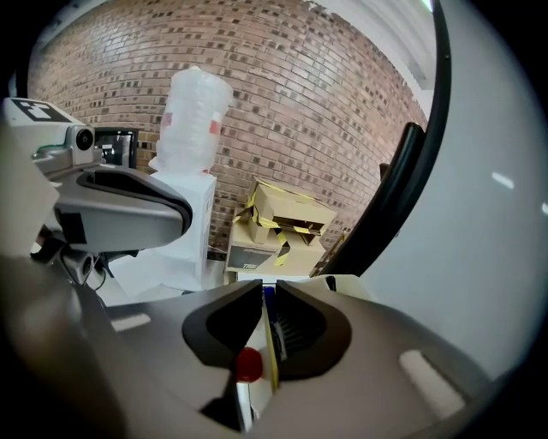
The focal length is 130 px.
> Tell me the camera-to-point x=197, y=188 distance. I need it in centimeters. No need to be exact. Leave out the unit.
51
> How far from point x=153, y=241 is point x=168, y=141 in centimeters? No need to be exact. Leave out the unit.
60
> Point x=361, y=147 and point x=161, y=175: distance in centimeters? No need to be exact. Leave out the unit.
140
